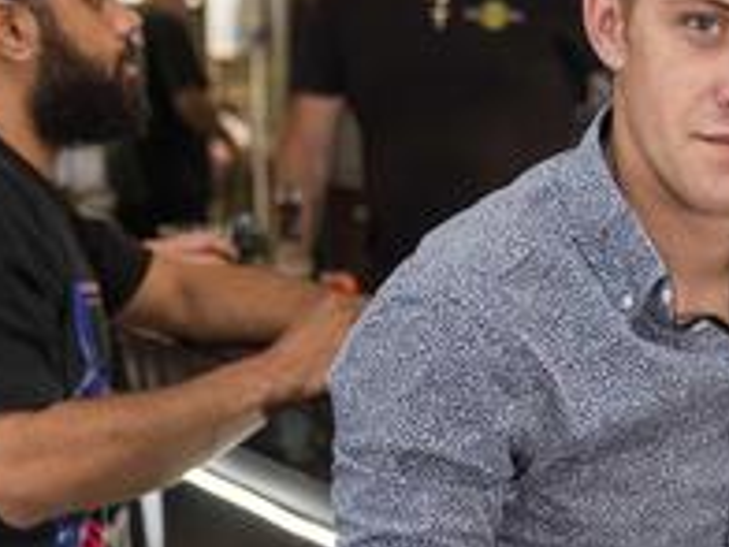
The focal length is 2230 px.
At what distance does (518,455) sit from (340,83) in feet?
11.2

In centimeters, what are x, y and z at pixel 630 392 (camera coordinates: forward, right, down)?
(166, 20, 9)

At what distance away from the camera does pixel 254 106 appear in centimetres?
1015

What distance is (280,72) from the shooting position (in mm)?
9851

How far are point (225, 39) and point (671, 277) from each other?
8971mm

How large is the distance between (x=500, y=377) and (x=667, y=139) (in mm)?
226

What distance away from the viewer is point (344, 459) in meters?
1.63

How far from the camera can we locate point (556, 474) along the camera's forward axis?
168 cm

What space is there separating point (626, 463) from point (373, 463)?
214 millimetres

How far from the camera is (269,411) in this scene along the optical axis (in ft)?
7.33

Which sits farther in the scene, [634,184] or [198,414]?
[198,414]

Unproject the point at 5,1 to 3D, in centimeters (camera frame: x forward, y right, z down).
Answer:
(229, -36, -28)

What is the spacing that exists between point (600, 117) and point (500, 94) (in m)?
2.97

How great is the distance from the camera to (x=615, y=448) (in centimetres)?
169

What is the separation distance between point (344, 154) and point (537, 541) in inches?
284

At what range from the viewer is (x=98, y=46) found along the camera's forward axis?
2348mm

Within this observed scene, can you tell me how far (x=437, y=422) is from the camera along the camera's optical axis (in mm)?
1594

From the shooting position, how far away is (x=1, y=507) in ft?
6.88

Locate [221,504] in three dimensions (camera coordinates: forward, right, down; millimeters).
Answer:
(3187, -205, 330)

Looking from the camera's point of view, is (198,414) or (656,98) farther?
(198,414)
